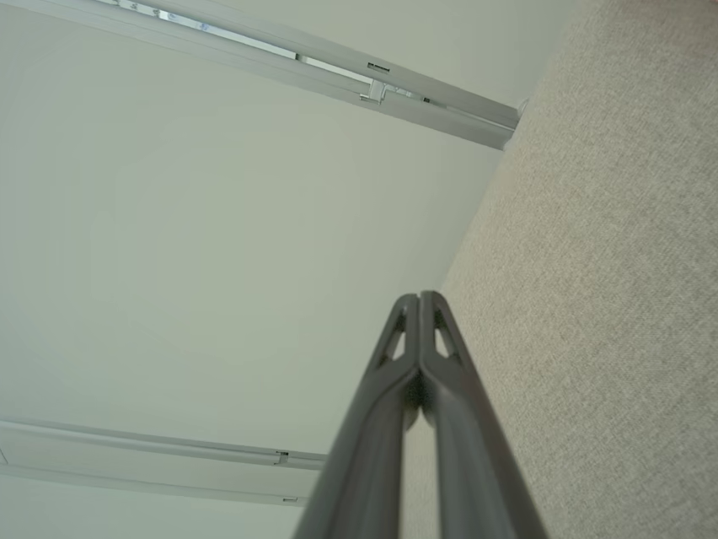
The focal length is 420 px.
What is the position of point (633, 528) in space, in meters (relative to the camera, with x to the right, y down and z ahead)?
(0.111, 0.105, 0.153)

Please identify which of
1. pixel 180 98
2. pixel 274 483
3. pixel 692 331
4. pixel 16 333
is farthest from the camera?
pixel 274 483

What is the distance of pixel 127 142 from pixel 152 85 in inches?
3.71

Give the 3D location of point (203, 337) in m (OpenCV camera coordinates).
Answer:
(-0.296, 0.131, 0.826)

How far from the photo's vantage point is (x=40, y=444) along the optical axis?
99.3cm

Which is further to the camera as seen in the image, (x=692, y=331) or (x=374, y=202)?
(x=374, y=202)

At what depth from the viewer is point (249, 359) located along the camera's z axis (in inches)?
33.82

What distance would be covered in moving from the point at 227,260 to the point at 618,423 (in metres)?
0.668

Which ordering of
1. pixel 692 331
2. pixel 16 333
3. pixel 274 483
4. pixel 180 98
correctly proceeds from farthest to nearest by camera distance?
1. pixel 274 483
2. pixel 16 333
3. pixel 180 98
4. pixel 692 331

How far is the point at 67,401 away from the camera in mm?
917

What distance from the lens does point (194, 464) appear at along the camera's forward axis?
3.351ft

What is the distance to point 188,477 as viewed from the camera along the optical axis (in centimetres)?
104.8

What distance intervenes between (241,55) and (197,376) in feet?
2.022

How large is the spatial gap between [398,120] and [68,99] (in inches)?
18.28

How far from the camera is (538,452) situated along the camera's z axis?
8.67 inches

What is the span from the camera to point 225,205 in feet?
2.260

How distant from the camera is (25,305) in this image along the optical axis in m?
0.789

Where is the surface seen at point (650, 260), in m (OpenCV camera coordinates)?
(0.131, -0.004, 0.172)

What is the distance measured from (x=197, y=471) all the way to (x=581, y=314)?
3.529 feet

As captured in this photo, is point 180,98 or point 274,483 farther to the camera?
point 274,483

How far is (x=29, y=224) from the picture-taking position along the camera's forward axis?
70.8 cm

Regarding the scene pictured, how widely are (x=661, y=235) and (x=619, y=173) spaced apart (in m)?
0.051

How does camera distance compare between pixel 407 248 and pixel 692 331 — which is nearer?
pixel 692 331
